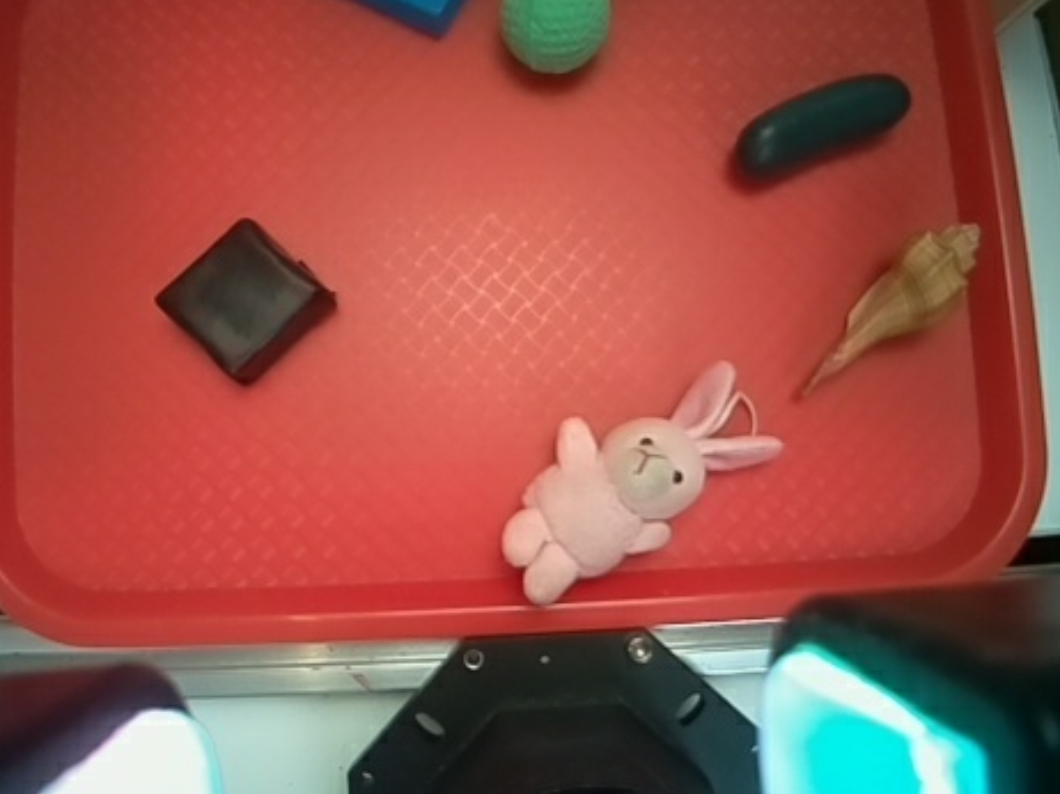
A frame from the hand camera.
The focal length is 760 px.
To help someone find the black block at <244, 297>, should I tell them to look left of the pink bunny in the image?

yes

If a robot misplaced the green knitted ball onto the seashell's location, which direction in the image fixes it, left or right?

left

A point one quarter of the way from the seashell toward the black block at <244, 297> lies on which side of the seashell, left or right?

left

